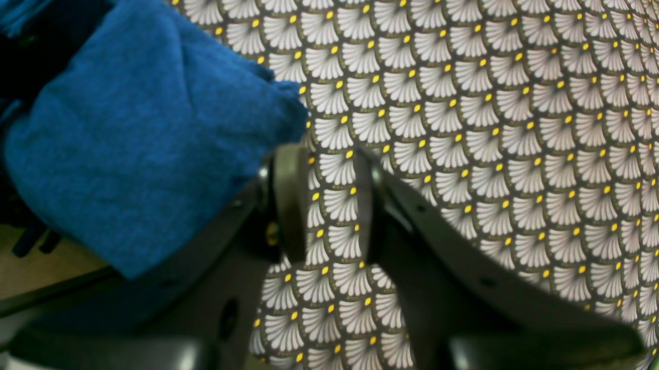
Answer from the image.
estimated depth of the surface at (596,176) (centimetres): 21.2
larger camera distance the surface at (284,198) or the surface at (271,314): surface at (271,314)
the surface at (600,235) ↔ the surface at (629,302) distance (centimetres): 5.5
